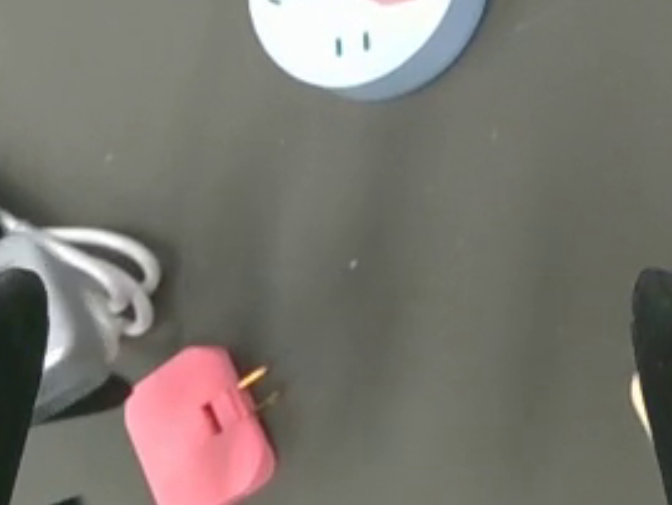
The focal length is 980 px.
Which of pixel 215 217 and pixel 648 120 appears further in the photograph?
pixel 215 217

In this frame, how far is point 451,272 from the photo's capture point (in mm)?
388

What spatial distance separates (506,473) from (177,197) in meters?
0.196

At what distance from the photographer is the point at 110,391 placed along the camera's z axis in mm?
410

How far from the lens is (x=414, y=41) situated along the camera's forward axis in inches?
14.59

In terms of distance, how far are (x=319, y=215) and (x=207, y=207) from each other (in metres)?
0.060

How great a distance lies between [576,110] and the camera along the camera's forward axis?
366mm

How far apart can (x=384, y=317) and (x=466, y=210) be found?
55 millimetres

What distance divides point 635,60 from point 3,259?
234 mm

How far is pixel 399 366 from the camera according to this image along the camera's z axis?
39.6 centimetres

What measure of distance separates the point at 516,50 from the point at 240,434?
0.194m

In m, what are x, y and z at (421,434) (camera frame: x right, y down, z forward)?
(0.034, 0.070, 0.389)

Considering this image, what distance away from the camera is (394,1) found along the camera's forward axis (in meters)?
0.371

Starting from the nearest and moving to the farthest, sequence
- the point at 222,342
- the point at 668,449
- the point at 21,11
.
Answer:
the point at 668,449 < the point at 222,342 < the point at 21,11

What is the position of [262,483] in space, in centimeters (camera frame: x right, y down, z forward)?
(-3.1, 9.7, 42.3)

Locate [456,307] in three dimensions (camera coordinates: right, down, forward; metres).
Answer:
(0.048, 0.021, 0.386)

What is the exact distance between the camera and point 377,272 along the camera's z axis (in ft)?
1.328

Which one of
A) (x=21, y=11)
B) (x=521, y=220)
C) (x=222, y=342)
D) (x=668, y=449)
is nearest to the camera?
(x=668, y=449)

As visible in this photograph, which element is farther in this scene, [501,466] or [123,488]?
[123,488]

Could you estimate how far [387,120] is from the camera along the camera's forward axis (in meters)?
0.407

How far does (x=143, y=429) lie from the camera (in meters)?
0.437

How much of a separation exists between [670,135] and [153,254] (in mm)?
241

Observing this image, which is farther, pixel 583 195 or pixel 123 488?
pixel 123 488
